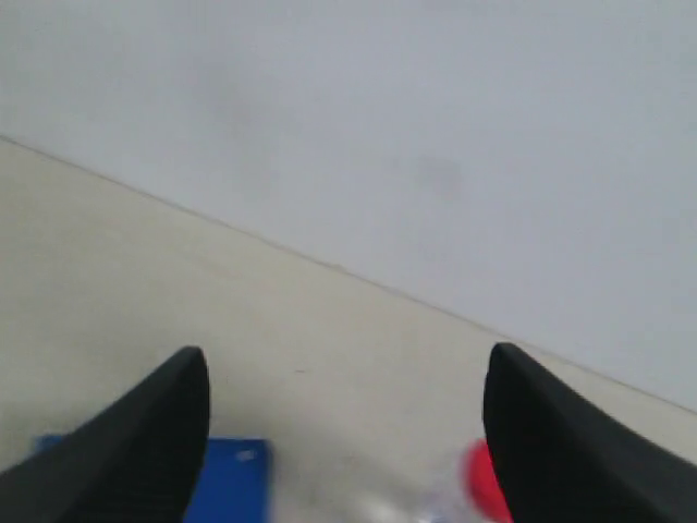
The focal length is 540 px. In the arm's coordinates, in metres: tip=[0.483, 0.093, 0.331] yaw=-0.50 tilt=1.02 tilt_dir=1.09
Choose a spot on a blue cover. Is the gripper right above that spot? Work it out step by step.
Blue cover: pixel (231, 495)
Spot straight below the gripper: below the image
Error right in the image ≈ -0.091 m
Error up in the image ≈ 0.055 m
Image right, in the arm's axes = (cos(yaw), sin(yaw)) = (cos(-0.50), sin(-0.50)) = (0.878, -0.479)
Image up, in the arm's axes = (-sin(yaw), cos(yaw)) = (0.479, 0.878)
Move = error right × image right + error up × image up = -0.091 × (0.878, -0.479) + 0.055 × (0.479, 0.878) = (-0.054, 0.092) m
Target = tip + move = (0.483, 0.093) + (-0.054, 0.092) = (0.429, 0.185) m
Length of the move = √((-0.054)² + 0.092²) = 0.107 m
Lined up (within 0.02 m)? 0.107 ≥ 0.02, so no
